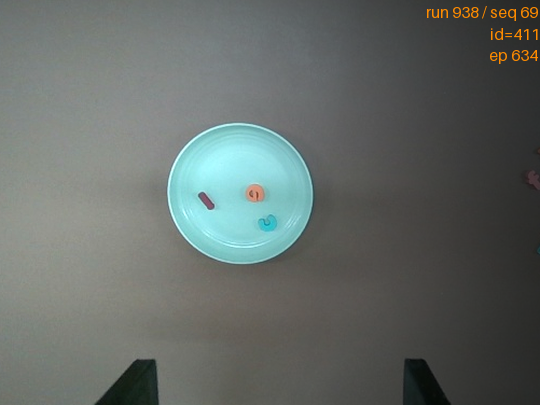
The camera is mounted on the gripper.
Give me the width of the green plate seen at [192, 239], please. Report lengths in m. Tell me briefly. Close to 0.20m.
